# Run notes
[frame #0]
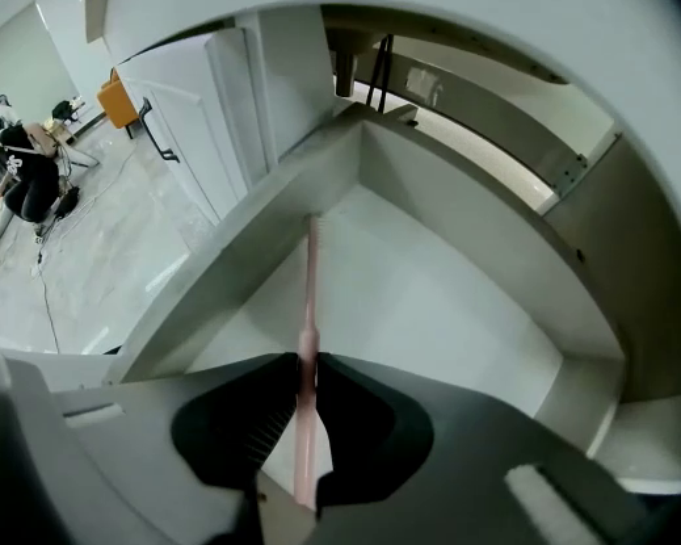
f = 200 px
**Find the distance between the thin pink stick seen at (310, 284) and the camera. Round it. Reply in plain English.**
Roughly 0.12 metres from the viewpoint.

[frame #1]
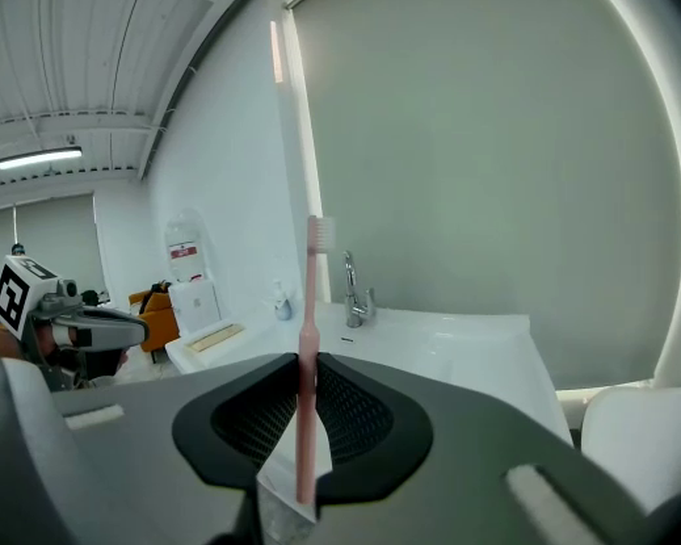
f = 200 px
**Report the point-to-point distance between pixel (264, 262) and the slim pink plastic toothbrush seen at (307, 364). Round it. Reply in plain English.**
About 0.87 metres apart.

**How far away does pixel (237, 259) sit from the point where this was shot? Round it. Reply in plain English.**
I'd say 1.03 metres.

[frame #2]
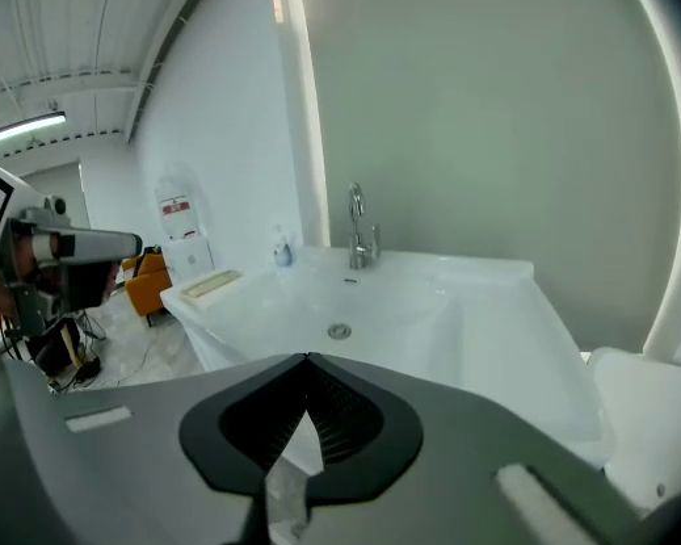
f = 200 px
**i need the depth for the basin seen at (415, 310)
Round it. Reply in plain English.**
Somewhere near 0.53 metres.

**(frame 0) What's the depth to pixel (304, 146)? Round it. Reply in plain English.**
Looks like 0.09 metres.

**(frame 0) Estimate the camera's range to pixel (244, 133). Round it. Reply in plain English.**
About 0.08 metres from the camera.

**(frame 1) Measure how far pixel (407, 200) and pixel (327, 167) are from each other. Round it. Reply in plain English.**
Close to 0.37 metres.

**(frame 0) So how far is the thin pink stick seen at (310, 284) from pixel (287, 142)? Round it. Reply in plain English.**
Straight line: 0.09 metres.

